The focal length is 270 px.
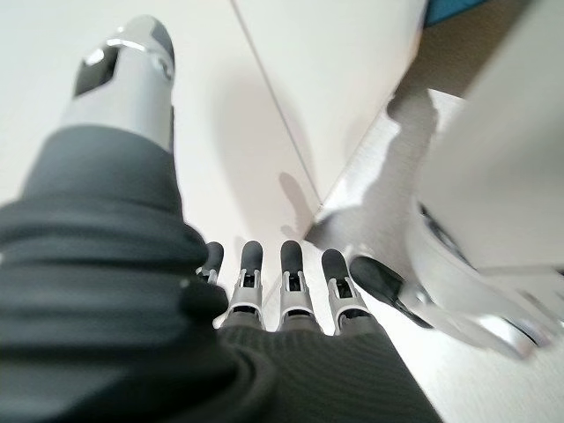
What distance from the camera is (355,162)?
0.639 m

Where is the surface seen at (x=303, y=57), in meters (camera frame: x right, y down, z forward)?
(0.040, -0.135, 0.276)

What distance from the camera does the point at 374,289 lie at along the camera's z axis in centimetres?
57.0

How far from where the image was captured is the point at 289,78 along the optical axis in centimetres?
27.4

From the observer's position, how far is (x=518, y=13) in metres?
0.655

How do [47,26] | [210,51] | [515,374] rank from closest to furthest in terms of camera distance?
[47,26] → [210,51] → [515,374]

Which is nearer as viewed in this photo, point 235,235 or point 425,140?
point 235,235

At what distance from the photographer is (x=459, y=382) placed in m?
0.546

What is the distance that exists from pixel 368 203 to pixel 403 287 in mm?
182

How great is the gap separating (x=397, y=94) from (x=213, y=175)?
59.2cm

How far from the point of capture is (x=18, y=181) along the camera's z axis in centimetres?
12.9

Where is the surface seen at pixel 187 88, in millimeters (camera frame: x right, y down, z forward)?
(-50, -70, 183)

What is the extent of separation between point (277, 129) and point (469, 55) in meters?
0.634

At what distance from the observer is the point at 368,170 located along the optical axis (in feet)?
2.072

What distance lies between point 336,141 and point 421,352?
0.471m

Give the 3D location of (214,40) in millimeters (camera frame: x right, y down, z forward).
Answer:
(-32, -102, 185)

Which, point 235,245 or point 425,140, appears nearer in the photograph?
point 235,245

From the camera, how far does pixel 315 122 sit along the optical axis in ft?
1.206

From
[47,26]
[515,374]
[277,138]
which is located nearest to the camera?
[47,26]

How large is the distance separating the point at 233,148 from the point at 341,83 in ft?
0.693

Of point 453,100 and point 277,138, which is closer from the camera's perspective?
point 277,138

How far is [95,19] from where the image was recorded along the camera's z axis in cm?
12.7

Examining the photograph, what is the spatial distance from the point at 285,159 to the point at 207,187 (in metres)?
0.133
